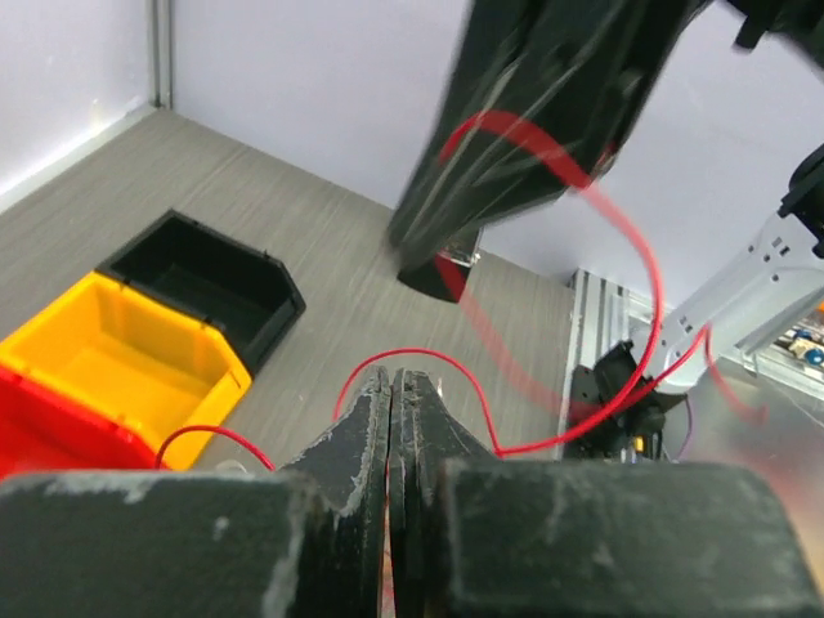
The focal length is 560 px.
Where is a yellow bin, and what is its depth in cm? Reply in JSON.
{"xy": [107, 348], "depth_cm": 57.1}
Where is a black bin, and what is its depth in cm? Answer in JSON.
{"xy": [195, 269], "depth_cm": 66.0}
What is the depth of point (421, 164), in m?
0.198
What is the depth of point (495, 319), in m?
0.772
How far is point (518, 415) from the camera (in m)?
0.673
